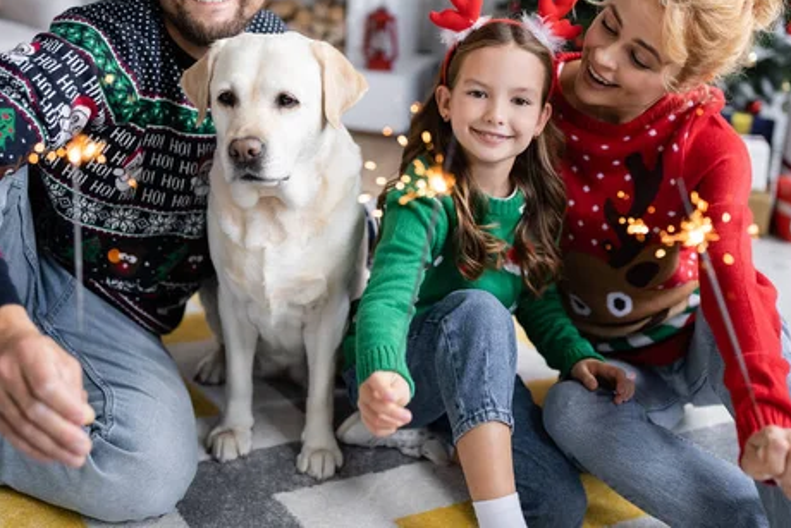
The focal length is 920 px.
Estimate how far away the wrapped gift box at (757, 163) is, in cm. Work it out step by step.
Endpoints: (753, 135), (765, 191)
Physical span ≈ 18.3 cm
Apparent span = √((765 − 753)² + (191 − 135)²) = 57 px
Distance from the camera = focal length × physical span ÷ apparent span = 920 × 18.3 ÷ 57 = 295.4 cm
